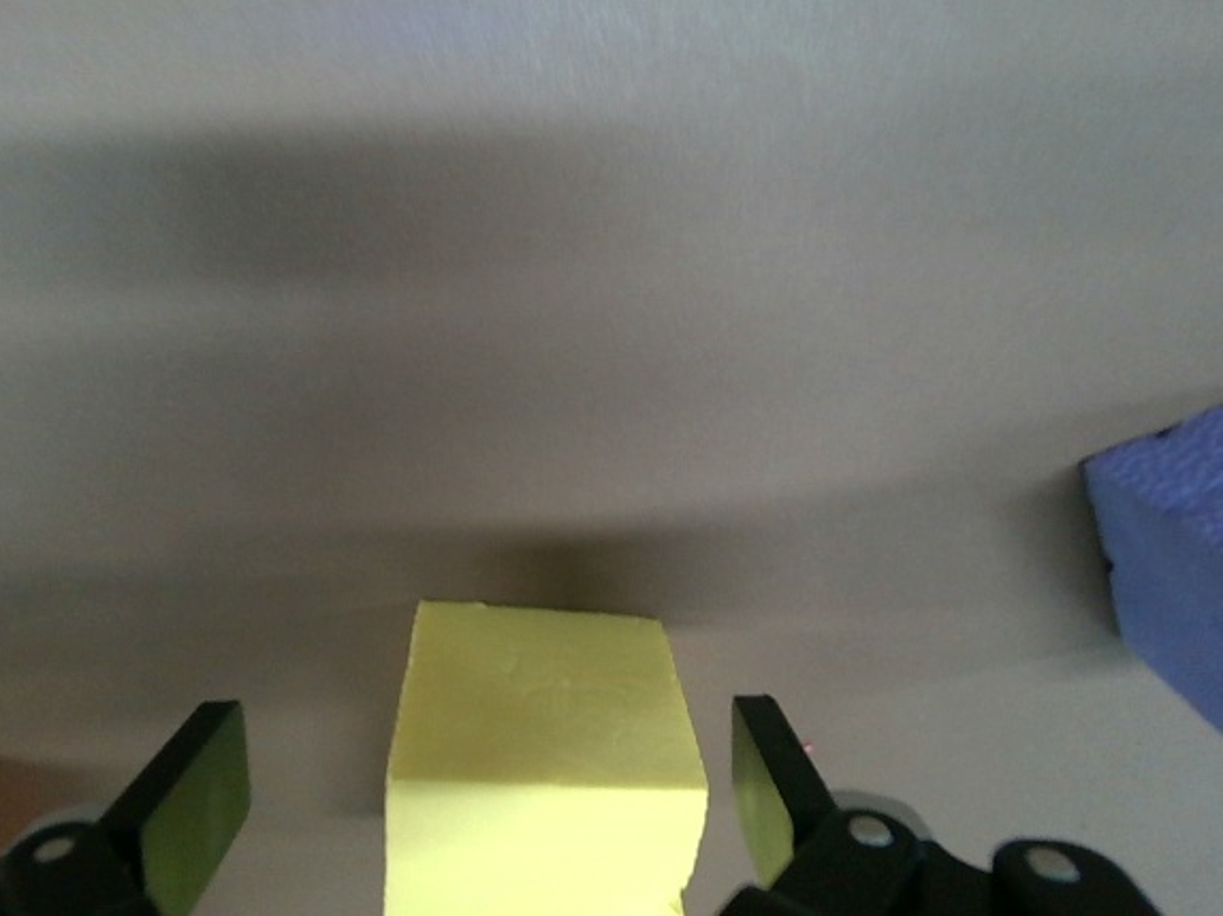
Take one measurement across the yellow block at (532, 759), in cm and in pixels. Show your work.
Real size ≈ 6.1 cm
Endpoints: (391, 759), (699, 759)
Size in the image = 699 - 391 = 308 px
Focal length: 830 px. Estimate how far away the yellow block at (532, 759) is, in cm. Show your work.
Depth = focal length * real size / size in the image = 830 * 6.1 / 308 = 16.4 cm
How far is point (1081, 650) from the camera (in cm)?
21.8
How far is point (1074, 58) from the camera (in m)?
0.166
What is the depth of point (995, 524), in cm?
20.4
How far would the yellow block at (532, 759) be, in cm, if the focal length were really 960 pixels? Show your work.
Depth = focal length * real size / size in the image = 960 * 6.1 / 308 = 19.0 cm
